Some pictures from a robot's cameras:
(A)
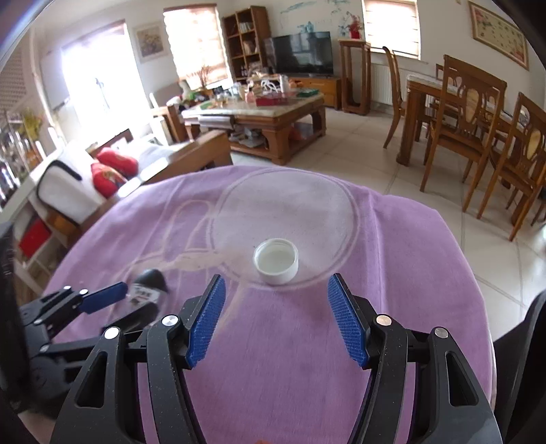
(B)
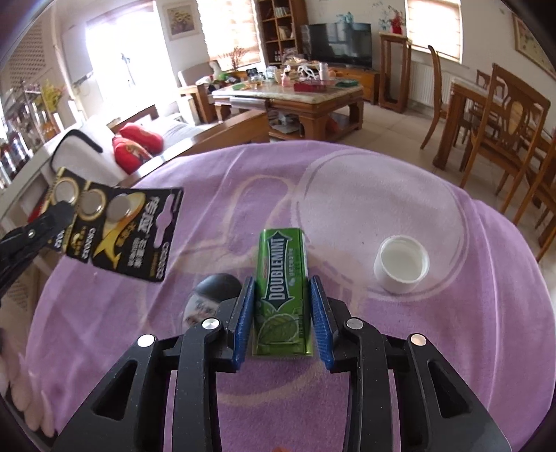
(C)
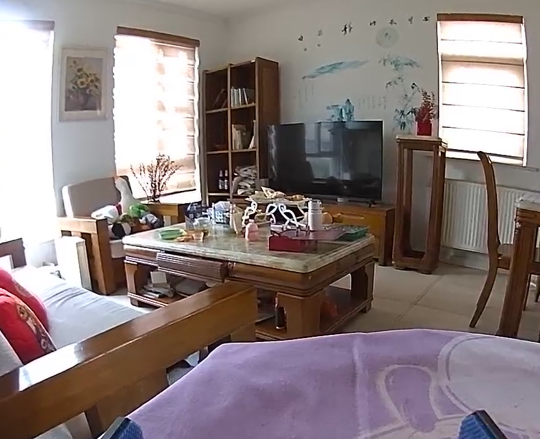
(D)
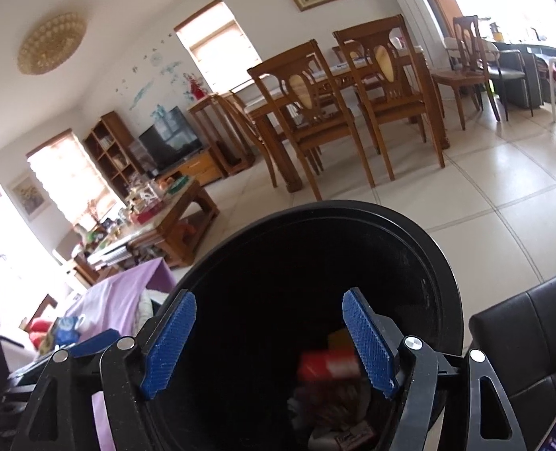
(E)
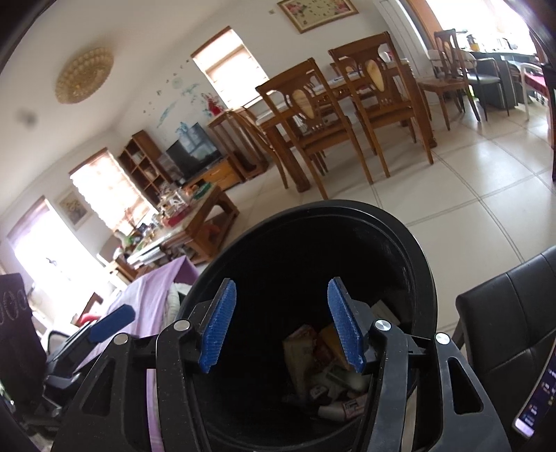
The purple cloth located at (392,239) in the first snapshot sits 171 mm from the camera.
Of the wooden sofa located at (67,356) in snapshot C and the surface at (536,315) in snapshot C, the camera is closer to the wooden sofa located at (67,356) in snapshot C.
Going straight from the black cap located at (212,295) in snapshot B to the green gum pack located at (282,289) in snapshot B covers 40 mm.
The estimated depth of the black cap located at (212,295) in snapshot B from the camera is 116 mm.
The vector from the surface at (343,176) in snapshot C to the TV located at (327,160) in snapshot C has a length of 239 mm.
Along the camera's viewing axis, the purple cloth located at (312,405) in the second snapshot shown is 82 mm out.
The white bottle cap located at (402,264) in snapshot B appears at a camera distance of 120 mm.
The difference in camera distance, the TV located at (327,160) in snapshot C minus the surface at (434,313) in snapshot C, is 1545 mm.
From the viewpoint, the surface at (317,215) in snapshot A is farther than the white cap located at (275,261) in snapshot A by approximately 31 mm.
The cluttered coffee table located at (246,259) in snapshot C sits 1900 mm from the camera.
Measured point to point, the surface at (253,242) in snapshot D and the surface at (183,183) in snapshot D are 2084 mm apart.
